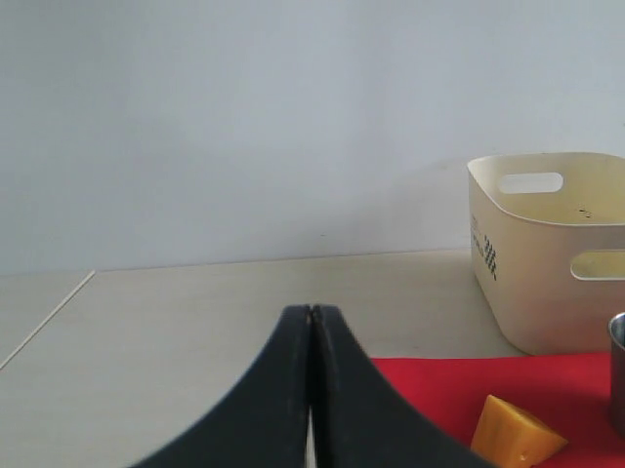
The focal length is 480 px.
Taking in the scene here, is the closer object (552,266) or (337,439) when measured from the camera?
(337,439)

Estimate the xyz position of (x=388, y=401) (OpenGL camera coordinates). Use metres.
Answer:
(0.012, -0.030, -0.076)

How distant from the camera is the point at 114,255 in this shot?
72.6cm

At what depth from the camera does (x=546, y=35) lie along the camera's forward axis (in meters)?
0.585

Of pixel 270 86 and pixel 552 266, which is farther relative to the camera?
pixel 270 86

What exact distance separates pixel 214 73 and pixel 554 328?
48.3 cm

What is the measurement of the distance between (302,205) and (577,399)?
0.404 meters

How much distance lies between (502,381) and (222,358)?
10.65 inches

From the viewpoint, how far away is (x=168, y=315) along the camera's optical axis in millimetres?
593

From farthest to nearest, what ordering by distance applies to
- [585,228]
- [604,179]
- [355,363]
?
[604,179], [585,228], [355,363]

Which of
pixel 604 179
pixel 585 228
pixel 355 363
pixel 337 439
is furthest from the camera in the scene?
pixel 604 179

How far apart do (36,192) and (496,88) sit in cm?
64.5

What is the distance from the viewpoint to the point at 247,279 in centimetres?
66.5

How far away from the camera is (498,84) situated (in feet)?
2.001

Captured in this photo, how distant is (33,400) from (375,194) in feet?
1.512

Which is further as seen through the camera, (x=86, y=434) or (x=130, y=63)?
(x=130, y=63)

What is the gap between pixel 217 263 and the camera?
721 mm

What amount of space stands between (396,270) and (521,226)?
249 mm

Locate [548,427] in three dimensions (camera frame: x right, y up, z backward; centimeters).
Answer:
(17.5, -15.9, -35.8)

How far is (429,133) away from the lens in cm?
63.7

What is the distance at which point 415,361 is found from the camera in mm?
461

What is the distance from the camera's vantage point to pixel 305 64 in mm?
612

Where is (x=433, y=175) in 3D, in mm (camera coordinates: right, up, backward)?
(168, 50, -660)
